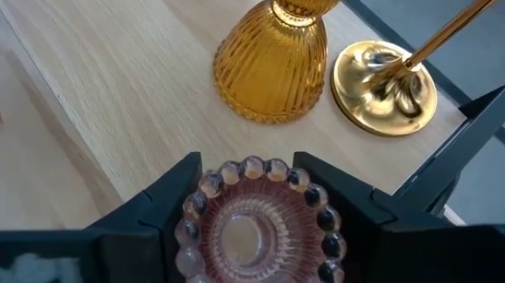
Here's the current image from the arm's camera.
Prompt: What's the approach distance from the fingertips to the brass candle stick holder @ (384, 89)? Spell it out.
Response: Seven centimetres.

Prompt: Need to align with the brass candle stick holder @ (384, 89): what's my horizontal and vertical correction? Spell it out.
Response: Right eight centimetres, up one centimetre.

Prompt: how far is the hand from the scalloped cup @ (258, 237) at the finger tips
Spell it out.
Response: Four centimetres.

